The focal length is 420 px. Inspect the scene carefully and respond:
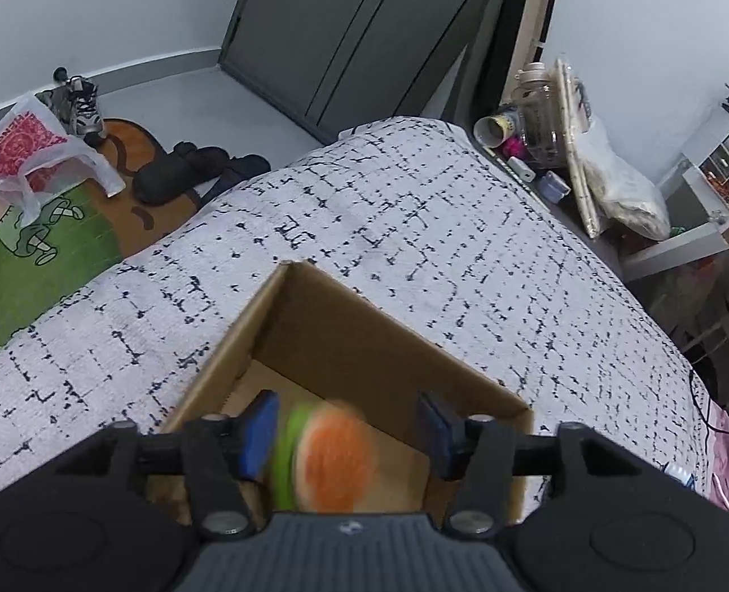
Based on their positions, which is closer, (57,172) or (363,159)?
(363,159)

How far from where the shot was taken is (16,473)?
0.482ft

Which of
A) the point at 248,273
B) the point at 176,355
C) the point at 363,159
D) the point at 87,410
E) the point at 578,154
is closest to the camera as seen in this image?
the point at 87,410

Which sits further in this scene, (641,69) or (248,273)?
(641,69)

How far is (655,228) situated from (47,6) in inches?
57.49

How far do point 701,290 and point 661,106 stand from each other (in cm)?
45.6

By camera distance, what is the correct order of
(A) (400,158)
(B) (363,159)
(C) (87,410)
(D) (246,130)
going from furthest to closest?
(D) (246,130)
(A) (400,158)
(B) (363,159)
(C) (87,410)

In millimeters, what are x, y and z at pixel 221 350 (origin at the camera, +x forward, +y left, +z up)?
(156, 55, -21)

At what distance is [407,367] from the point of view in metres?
0.22

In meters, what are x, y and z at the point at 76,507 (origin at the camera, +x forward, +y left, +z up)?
(0.052, 0.049, -0.036)

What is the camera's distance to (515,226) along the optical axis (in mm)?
517

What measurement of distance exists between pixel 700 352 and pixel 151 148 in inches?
60.41

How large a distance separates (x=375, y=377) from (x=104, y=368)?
0.16m

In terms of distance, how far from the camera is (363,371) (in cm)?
23.2

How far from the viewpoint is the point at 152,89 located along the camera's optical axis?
1.09 metres

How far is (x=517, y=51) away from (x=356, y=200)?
1.752 ft

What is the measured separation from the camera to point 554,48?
843mm

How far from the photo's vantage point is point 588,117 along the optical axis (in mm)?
729

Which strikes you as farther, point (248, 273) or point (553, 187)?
point (553, 187)

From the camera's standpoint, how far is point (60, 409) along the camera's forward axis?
179mm

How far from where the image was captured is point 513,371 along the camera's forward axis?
13.92 inches

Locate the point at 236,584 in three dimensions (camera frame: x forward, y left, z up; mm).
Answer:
(45, 17, -39)

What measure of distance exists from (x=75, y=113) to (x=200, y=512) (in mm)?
1106
